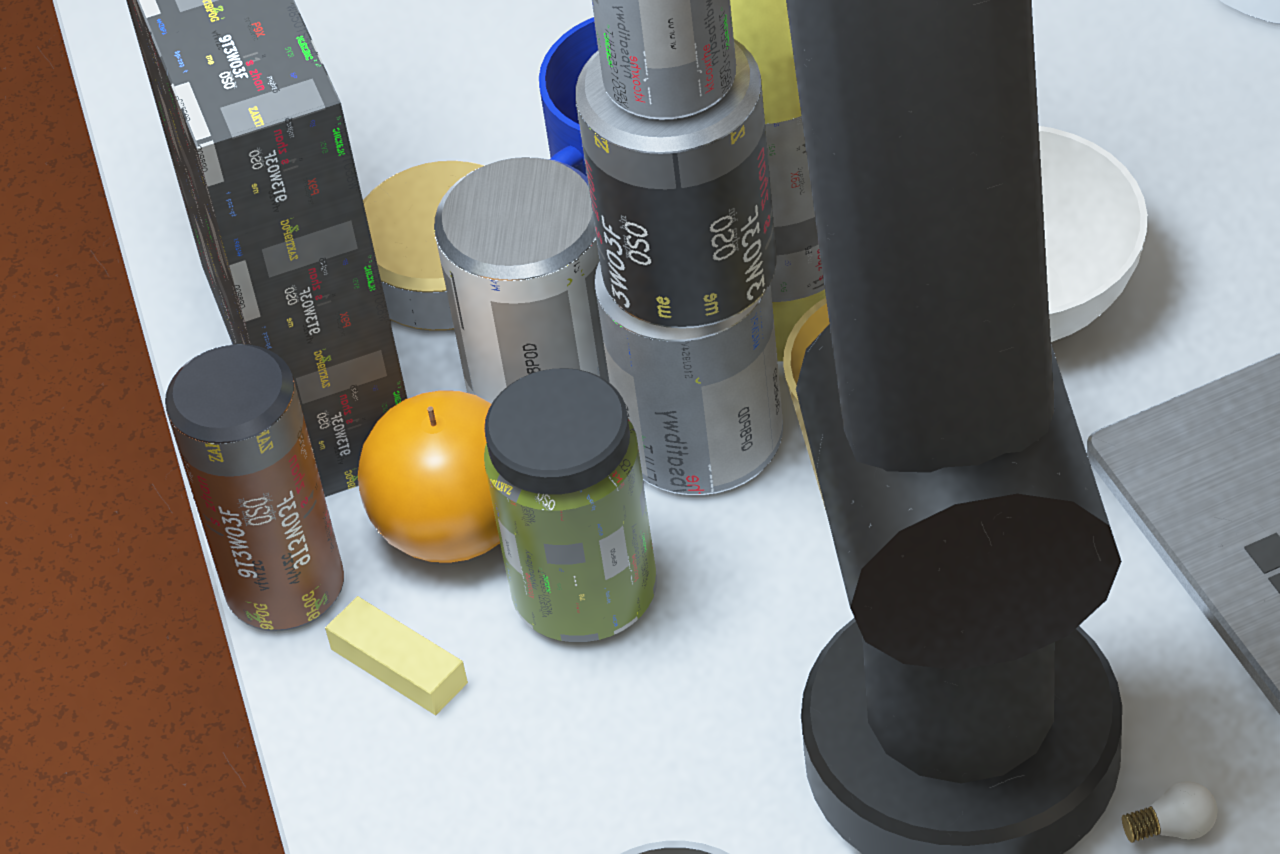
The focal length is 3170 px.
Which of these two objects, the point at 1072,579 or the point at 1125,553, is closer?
the point at 1072,579

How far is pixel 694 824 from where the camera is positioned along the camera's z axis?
1.288 meters

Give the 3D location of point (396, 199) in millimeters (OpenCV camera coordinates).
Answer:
(-115, -107, 1490)

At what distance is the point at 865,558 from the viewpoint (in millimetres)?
1109

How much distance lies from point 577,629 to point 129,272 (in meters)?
0.329

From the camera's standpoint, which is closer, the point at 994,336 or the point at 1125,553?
the point at 994,336

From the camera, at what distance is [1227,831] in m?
1.262

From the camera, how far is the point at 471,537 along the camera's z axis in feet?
4.436

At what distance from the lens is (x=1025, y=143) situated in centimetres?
100.8

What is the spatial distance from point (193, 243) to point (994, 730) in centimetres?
51.3

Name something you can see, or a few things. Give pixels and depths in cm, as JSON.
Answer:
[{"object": "block", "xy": [396, 655], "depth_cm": 133.7}]

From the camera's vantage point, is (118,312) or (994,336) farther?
(118,312)

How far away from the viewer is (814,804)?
1.289m

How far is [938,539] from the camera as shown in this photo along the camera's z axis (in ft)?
3.620

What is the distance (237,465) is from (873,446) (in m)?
0.300

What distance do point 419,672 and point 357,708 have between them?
3.3cm

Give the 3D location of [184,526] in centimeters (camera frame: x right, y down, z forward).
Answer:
(-33.8, 7.4, 235.4)

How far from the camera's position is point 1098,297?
1.390 metres
